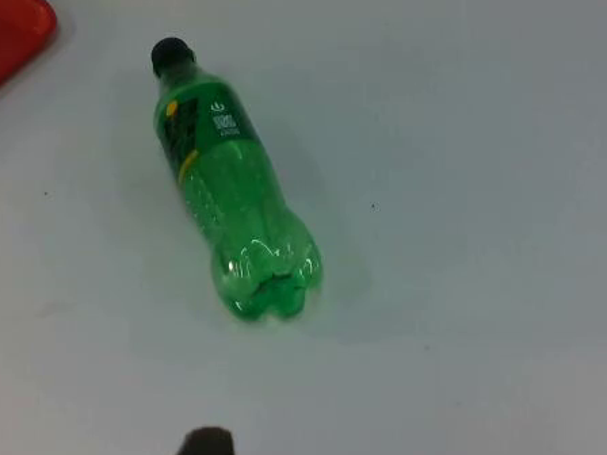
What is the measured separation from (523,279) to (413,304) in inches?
2.60

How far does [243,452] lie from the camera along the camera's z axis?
1.360 ft

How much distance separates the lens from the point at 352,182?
54.3cm

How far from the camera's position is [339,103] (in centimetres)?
59.7

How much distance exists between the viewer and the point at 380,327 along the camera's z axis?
464 mm

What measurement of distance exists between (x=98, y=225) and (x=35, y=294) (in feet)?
0.20

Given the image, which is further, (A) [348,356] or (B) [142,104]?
(B) [142,104]

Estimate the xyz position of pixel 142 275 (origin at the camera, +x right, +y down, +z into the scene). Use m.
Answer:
(-0.097, 0.029, 0.495)

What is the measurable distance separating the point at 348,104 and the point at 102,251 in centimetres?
20.7

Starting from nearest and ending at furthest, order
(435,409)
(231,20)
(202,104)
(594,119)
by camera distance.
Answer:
(435,409) → (202,104) → (594,119) → (231,20)

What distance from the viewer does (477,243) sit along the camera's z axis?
50.4 centimetres

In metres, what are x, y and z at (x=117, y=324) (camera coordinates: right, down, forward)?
(-0.108, 0.056, 0.471)

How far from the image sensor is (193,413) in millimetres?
431

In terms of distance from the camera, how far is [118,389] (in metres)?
0.44

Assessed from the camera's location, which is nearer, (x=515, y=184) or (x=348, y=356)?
(x=348, y=356)

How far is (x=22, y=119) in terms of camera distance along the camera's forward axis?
0.60m

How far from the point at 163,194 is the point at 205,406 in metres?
0.17

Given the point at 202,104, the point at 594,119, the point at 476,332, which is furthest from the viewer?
the point at 594,119

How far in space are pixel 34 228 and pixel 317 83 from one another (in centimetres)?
22.9

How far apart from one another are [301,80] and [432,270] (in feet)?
0.66

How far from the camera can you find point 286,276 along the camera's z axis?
45.4 centimetres

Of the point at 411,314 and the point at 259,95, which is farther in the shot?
the point at 259,95

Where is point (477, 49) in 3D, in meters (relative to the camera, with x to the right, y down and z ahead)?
(0.130, -0.133, 0.634)
